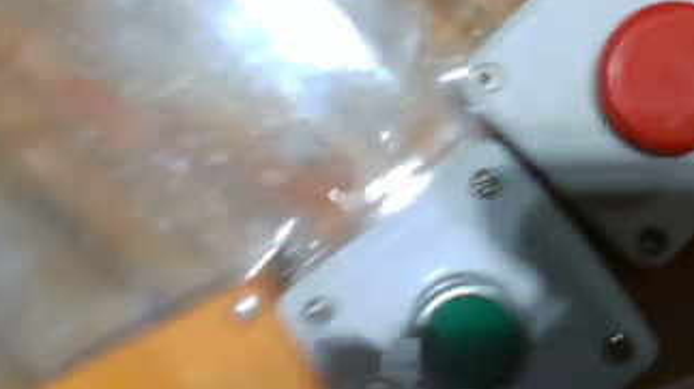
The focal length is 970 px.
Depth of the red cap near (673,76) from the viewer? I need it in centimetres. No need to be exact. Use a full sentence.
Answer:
Along the camera's viewing axis, the red cap near (673,76) is 21 centimetres out.
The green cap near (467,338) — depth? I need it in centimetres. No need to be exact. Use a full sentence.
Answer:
The distance from the camera to the green cap near (467,338) is 23 centimetres.
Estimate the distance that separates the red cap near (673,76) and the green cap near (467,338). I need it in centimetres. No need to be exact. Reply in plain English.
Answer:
Straight-line distance, the red cap near (673,76) to the green cap near (467,338): 8 centimetres.
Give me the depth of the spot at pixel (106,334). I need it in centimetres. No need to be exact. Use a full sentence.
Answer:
The distance between the lens and the spot at pixel (106,334) is 32 centimetres.
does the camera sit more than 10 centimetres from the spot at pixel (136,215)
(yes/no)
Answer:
Yes.
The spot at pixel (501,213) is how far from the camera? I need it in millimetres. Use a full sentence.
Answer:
Seen from the camera, the spot at pixel (501,213) lies at a depth of 239 millimetres.
